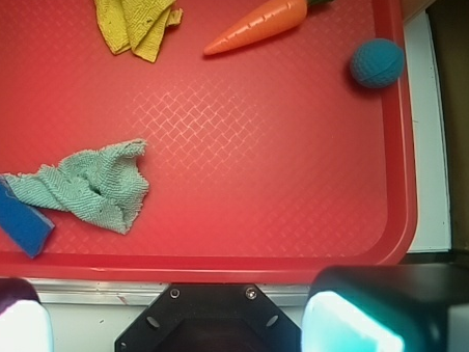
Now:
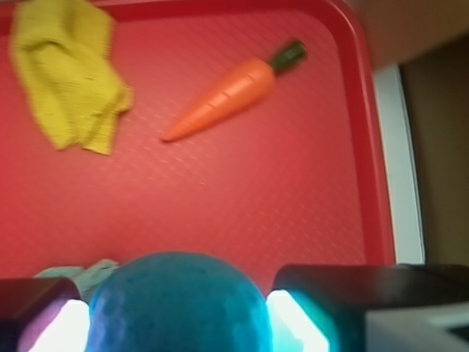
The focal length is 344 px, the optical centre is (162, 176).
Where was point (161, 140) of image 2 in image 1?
[202, 55]
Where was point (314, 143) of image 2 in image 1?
[343, 77]
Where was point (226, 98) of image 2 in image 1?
[264, 20]
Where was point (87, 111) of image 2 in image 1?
[142, 16]
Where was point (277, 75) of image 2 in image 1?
[310, 12]
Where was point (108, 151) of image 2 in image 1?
[154, 59]
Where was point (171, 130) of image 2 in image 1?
[212, 44]
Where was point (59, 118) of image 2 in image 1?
[118, 25]
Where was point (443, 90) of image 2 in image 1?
[466, 34]
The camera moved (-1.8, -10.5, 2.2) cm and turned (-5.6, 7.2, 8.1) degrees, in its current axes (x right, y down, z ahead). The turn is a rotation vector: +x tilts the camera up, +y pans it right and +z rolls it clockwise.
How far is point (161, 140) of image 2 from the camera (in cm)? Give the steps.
Same point in image 1: (202, 55)
Lens distortion: small
Corrected for the turn = (202, 55) rotated by (5.6, -7.2, -8.1) degrees = (139, 15)
Parallax in y = 15 - 140 = -125 px
Pixels from centre = 15 - 176 = -161 px
Depth = (focal length × move down - pixels from centre × move ahead) / parallax = (344 × (-10.5) - (-161) × 2.2) / (-125) = (-3612 - (-354.2)) / (-125) = -3257.8 / (-125) = 26.1 cm
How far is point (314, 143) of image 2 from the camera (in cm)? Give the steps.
Same point in image 1: (343, 77)
Lens distortion: too large to triangulate
Estimated depth ≈ 27.2 cm
